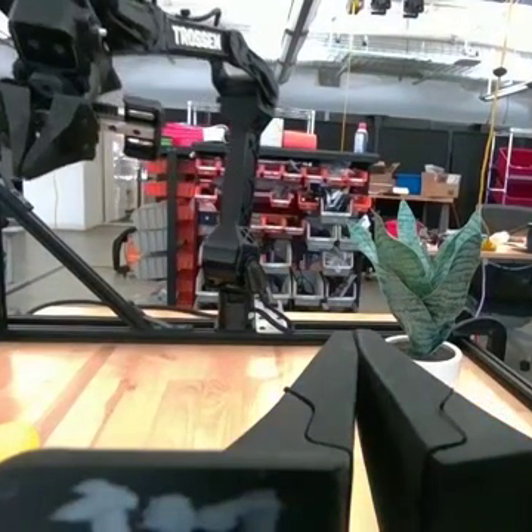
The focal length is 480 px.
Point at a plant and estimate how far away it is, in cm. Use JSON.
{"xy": [423, 280], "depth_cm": 49.8}
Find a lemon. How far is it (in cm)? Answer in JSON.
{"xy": [12, 438], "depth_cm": 40.1}
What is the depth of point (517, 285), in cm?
292.3
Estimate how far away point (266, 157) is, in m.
2.337
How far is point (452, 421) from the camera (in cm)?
6.4
